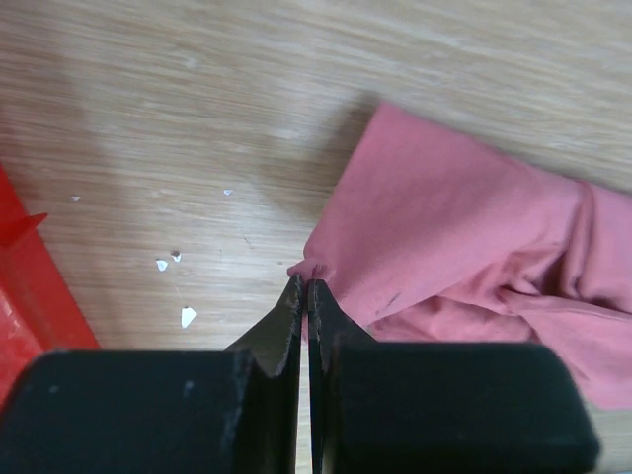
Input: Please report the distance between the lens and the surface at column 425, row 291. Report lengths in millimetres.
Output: 231 millimetres
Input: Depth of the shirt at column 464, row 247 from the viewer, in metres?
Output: 0.231 metres
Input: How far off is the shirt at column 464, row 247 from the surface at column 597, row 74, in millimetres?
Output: 155 millimetres
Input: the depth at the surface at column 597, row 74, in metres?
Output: 0.257 metres
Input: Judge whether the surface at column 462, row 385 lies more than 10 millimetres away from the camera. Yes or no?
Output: Yes
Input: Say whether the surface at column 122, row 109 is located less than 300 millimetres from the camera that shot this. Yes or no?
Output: Yes
